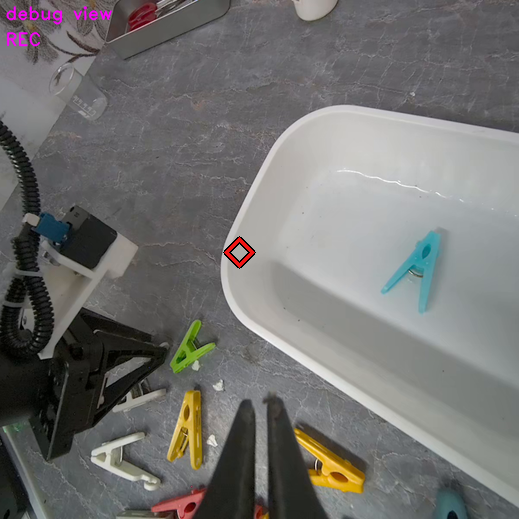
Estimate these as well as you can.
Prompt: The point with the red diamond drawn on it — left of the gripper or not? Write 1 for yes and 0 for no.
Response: 1

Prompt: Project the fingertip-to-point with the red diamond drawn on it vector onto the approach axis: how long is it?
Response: 13.8 centimeters

